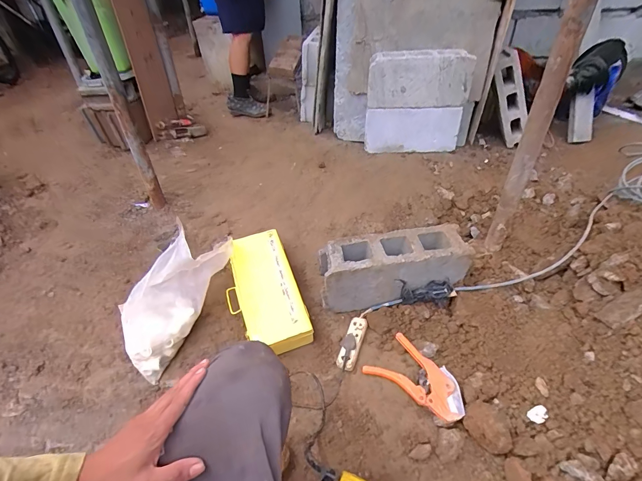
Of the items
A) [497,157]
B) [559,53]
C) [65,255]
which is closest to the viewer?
[559,53]

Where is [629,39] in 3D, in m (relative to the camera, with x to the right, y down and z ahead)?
(1.643, -1.068, 1.801)

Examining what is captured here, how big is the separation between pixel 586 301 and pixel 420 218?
0.566 m

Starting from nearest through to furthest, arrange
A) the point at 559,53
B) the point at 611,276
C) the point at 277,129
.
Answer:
the point at 559,53, the point at 611,276, the point at 277,129

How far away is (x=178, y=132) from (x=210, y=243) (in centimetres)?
84.7

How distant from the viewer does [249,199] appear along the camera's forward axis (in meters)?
1.297

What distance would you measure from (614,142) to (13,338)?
232.3 centimetres

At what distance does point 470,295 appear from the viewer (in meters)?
0.905

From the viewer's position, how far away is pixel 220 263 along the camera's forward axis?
0.937 metres

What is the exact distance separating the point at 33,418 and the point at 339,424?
0.750m

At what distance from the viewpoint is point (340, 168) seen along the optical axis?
1.491 m

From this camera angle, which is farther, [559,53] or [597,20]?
[597,20]

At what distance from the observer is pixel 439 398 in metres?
0.753

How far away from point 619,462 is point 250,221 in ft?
3.623

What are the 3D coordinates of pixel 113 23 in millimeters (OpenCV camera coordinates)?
(-894, -939, 1462)

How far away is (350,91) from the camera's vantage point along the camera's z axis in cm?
157.5

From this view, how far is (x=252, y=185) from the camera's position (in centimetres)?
137.7

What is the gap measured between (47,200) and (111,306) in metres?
0.764

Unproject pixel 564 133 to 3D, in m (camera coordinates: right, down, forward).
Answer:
(1.205, -0.533, 1.678)

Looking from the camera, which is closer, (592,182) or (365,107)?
(592,182)

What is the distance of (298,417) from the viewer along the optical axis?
2.602 ft

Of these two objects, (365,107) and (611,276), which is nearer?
(611,276)

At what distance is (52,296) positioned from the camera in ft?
3.483
